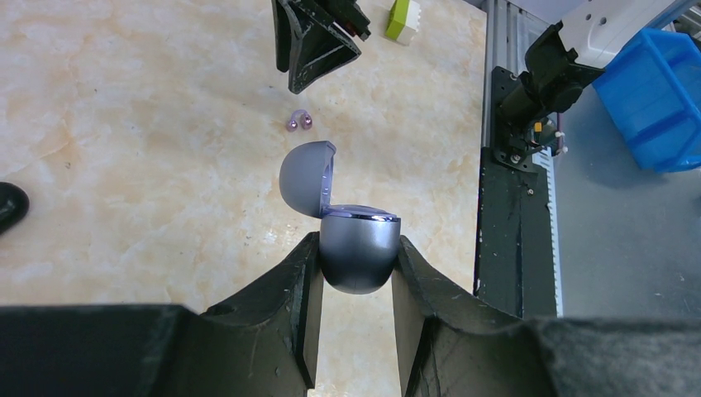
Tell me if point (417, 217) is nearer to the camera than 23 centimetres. No
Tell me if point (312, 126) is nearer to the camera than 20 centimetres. No
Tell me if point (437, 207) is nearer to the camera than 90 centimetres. Yes
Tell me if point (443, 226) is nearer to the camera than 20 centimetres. No
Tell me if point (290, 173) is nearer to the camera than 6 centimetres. No
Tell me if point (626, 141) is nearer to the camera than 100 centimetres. Yes
